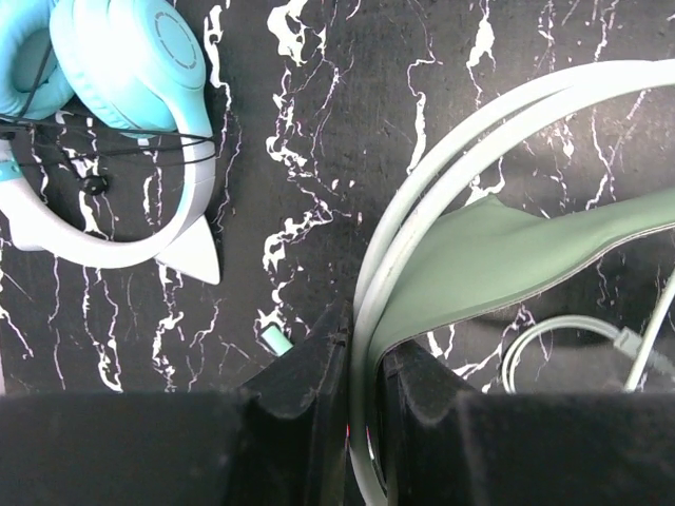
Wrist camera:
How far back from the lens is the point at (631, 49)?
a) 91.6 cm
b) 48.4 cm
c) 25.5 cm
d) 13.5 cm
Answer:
c) 25.5 cm
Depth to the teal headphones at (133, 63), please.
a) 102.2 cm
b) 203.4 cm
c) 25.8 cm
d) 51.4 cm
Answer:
c) 25.8 cm
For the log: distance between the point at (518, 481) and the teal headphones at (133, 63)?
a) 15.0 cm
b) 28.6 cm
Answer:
b) 28.6 cm
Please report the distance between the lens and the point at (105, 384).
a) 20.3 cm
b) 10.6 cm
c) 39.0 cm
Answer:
c) 39.0 cm
